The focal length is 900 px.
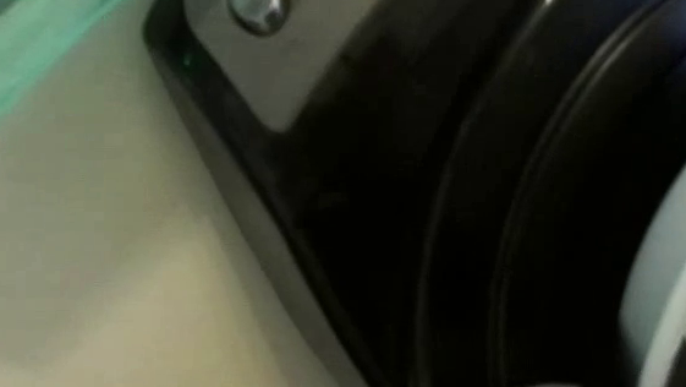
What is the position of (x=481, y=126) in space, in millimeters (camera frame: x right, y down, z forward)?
(25, -12, 160)

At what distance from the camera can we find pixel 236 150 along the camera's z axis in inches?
6.49

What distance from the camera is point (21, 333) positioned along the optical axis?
0.19 m

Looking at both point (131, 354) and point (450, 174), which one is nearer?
point (450, 174)

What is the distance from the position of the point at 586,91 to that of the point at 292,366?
0.11m

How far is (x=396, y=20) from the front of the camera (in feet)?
0.52

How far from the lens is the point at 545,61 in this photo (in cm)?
16.0

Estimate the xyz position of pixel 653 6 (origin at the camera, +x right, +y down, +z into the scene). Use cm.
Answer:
(5.8, -3.5, 16.3)

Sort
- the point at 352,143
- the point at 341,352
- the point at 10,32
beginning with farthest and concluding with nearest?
the point at 341,352 → the point at 352,143 → the point at 10,32

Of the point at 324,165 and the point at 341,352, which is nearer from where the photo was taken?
the point at 324,165

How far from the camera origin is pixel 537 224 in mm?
166

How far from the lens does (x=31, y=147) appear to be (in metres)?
0.18

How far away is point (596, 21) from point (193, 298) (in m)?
0.11

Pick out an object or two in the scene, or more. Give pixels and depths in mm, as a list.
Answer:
- drip tray [566,151]: 164 mm

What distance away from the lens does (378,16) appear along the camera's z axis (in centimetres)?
15.8

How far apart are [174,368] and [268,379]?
25 mm

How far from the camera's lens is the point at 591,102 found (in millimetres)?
162
